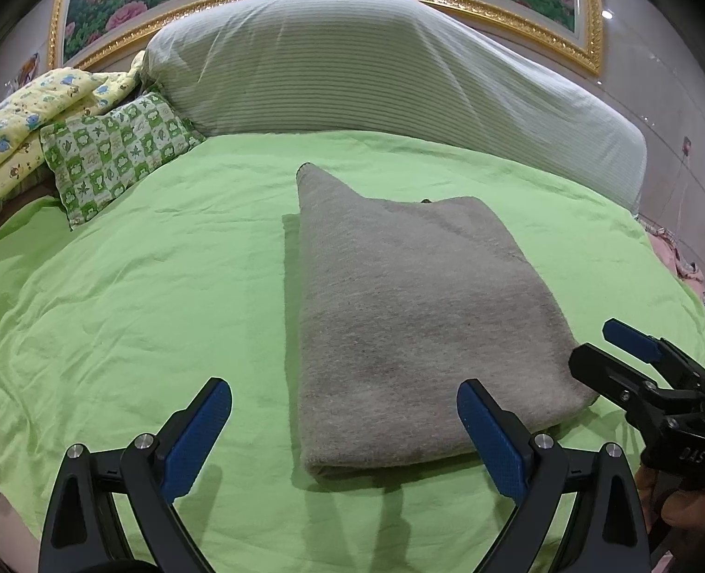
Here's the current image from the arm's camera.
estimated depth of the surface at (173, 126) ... 46.8 cm.
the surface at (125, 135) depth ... 39.4 cm.
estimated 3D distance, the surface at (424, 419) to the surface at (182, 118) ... 73.6 cm.
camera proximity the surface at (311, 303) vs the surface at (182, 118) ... The surface at (311, 303).
